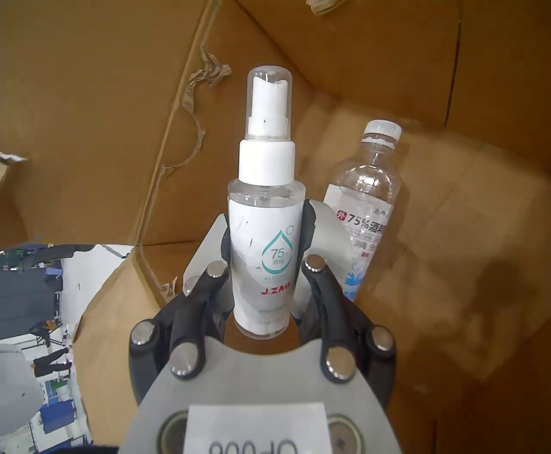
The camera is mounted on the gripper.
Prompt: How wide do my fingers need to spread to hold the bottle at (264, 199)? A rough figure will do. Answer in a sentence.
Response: The width across the bottle at (264, 199) works out to 37 millimeters.

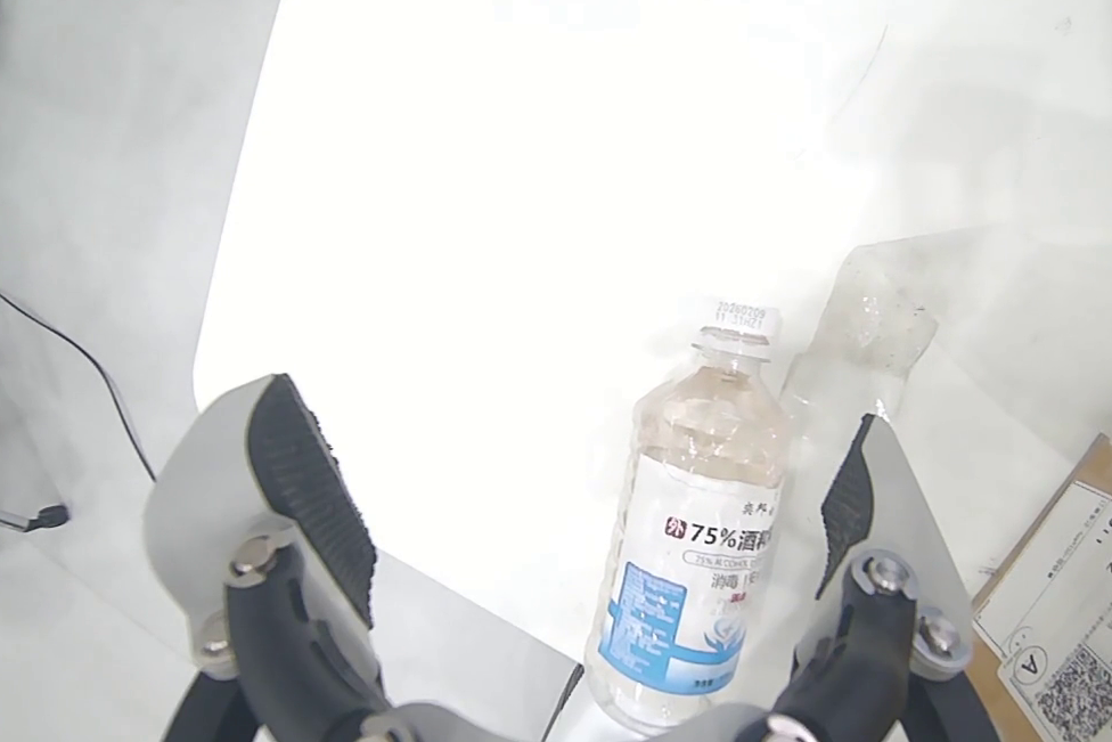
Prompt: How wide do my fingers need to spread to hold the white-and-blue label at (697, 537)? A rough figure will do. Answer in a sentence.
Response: The width across the white-and-blue label at (697, 537) works out to 51 millimeters.

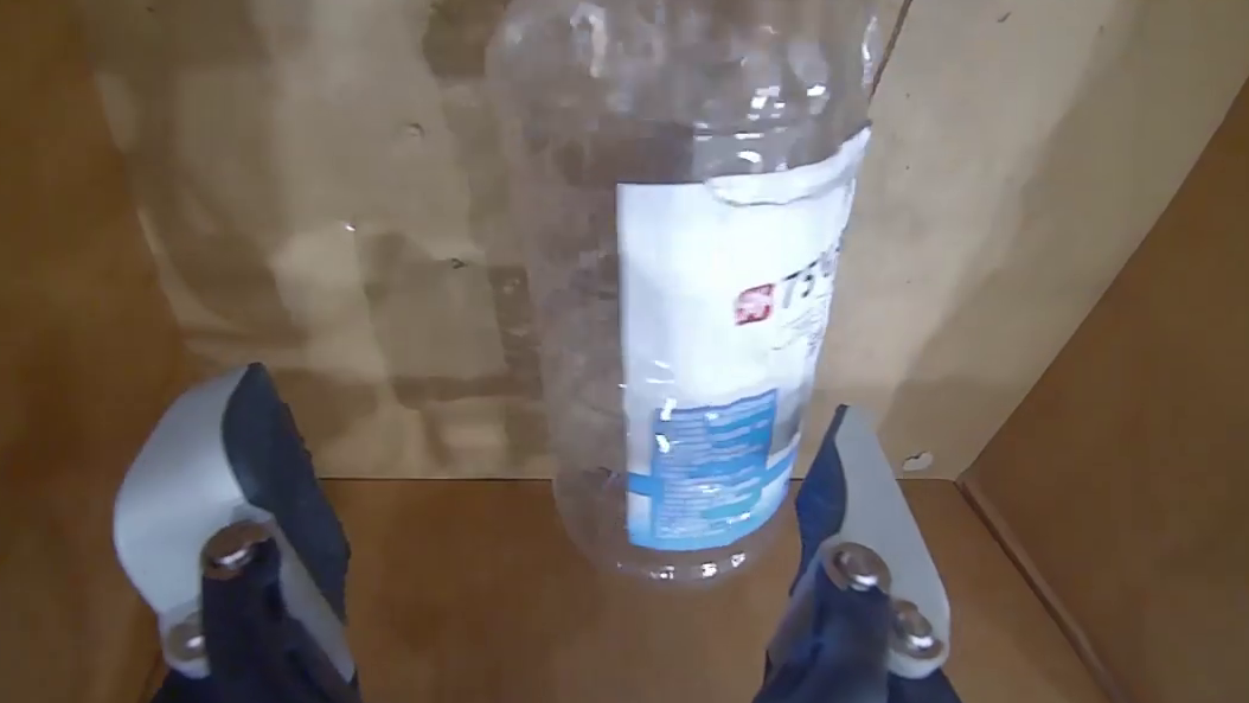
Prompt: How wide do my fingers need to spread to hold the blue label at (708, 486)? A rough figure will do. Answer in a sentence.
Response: The width across the blue label at (708, 486) works out to 39 millimeters.

